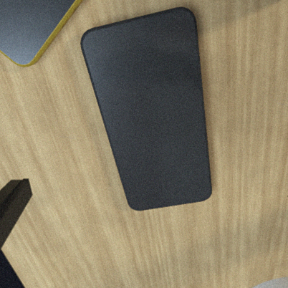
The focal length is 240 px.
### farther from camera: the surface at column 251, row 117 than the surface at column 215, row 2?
yep

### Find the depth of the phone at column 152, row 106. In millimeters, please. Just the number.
160

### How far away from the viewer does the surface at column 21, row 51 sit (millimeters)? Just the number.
142

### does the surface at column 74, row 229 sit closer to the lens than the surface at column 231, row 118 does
nope

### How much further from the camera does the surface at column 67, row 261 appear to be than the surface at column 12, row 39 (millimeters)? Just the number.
109

